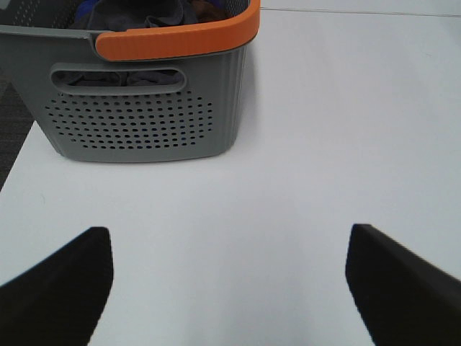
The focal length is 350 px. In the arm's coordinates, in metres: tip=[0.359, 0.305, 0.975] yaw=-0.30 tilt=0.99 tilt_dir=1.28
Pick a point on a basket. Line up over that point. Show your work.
Basket: pixel (145, 122)
Spot straight below the gripper: below the image
Gap right in the image ~ -0.088 m
Gap up in the image ~ 0.208 m
Image right, in the arm's axes = (cos(yaw), sin(yaw)) = (cos(-0.30), sin(-0.30)) = (0.955, -0.296)
Image up, in the arm's axes = (-sin(yaw), cos(yaw)) = (0.296, 0.955)
Move = gap right * image right + gap up * image up = -0.088 * (0.955, -0.296) + 0.208 * (0.296, 0.955) = (-0.022, 0.225) m
Goal = tip + move = (0.359, 0.305) + (-0.022, 0.225) = (0.337, 0.530) m
Distance to move = sqrt((-0.022)**2 + 0.225**2) = 0.226 m
Lined up before the move (within 0.02 m)? 0.226 >= 0.02, so no
